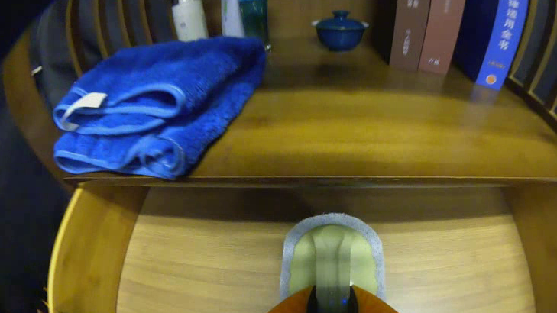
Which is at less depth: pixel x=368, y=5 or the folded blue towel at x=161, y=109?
The folded blue towel at x=161, y=109.
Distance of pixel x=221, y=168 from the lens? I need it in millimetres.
Approximately 171 mm.
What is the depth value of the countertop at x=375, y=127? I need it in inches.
Approximately 7.1 in.
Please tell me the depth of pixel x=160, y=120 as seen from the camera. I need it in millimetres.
Approximately 158 mm.
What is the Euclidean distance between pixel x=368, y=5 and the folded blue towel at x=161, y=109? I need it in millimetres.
Approximately 369 mm.
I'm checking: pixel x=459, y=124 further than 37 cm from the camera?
No.
